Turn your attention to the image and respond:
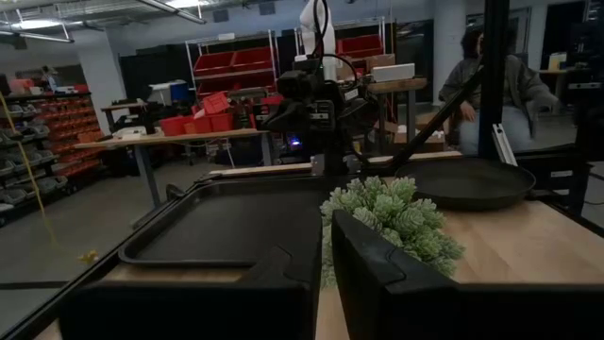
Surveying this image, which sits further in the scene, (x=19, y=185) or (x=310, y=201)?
(x=19, y=185)

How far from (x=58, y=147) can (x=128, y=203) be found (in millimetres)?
1580

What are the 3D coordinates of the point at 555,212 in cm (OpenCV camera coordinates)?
(41.6, 6.4, 50.0)

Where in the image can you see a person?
(518, 87)

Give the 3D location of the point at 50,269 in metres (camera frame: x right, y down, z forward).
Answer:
(-1.870, 0.711, 2.229)

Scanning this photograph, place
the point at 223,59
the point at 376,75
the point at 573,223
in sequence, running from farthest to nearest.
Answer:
the point at 223,59 > the point at 376,75 > the point at 573,223

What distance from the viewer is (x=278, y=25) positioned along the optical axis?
4.763 meters

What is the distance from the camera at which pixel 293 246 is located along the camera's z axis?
0.074 metres

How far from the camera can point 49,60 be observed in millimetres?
4842

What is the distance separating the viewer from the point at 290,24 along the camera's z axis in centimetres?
474.5

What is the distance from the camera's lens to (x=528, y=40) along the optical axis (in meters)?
4.698

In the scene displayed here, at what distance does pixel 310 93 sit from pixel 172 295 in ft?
2.001

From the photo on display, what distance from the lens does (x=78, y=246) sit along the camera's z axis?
253.2 centimetres

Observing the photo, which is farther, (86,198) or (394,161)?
(86,198)

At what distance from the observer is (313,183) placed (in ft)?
2.420

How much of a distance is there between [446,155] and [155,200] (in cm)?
290.0

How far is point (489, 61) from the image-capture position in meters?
0.654

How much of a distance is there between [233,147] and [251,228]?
254.8cm
